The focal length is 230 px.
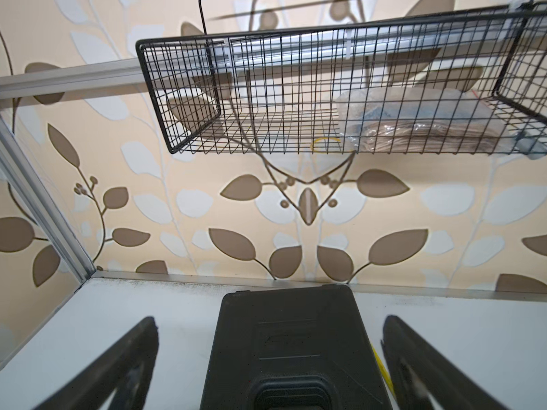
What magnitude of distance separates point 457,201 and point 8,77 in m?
0.747

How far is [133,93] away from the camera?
366 mm

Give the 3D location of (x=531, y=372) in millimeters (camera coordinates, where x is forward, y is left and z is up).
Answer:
(338, -364, -221)

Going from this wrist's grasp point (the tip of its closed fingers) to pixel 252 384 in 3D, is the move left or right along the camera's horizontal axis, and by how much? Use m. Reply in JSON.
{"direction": "left", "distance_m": 0.025}

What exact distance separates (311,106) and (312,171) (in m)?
0.100

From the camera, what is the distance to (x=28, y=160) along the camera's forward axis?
462 mm

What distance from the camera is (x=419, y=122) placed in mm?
185

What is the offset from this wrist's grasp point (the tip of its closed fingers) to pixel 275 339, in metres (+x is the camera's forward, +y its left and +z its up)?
(0.246, -0.004, -0.136)

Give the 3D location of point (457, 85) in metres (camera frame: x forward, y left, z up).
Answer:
(0.300, -0.237, 0.144)

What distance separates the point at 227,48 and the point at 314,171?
213mm

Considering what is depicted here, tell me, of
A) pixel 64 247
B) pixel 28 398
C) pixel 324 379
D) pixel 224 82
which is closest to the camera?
pixel 324 379

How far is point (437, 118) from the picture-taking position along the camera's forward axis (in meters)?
0.184

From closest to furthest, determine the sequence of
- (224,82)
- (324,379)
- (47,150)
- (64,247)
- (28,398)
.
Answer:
1. (324,379)
2. (224,82)
3. (28,398)
4. (47,150)
5. (64,247)

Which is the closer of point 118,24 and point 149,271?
point 118,24

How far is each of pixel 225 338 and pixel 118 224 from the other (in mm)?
360

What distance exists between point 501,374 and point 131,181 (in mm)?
676

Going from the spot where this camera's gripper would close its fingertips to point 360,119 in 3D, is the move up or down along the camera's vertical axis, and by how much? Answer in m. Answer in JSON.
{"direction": "up", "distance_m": 0.114}

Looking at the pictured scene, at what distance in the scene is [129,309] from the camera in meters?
0.502

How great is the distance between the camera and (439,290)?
0.464 m

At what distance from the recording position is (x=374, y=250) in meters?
0.458

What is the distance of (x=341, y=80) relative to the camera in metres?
0.318

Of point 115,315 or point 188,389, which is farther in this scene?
point 115,315

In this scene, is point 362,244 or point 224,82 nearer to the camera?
point 224,82

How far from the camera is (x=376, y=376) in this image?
0.965 ft

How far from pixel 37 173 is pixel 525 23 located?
2.663 ft

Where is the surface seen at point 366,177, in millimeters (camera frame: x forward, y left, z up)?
(389, -155, 43)

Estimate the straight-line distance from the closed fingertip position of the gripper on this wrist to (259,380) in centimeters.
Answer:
26.1
